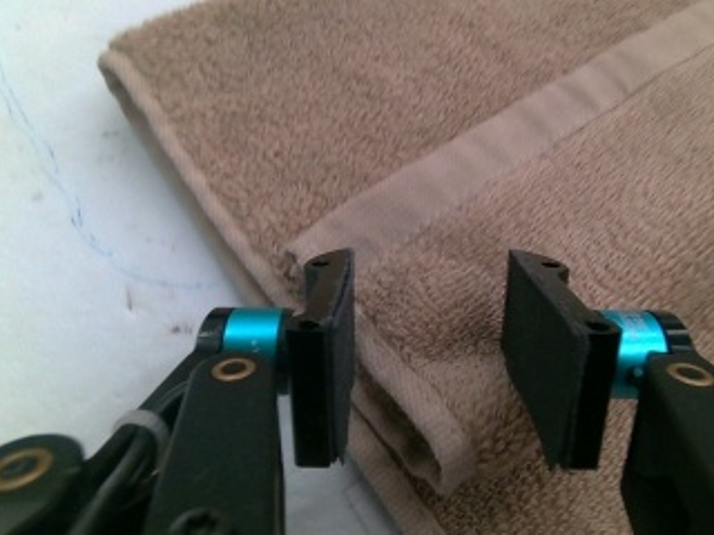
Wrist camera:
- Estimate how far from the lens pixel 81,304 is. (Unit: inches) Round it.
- 5 inches
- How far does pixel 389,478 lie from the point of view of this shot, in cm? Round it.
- 9 centimeters
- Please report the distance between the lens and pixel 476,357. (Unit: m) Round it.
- 0.10 meters
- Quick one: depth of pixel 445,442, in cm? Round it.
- 8 centimeters
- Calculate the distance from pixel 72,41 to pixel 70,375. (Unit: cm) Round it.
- 11 centimeters
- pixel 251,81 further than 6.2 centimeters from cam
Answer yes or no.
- Yes
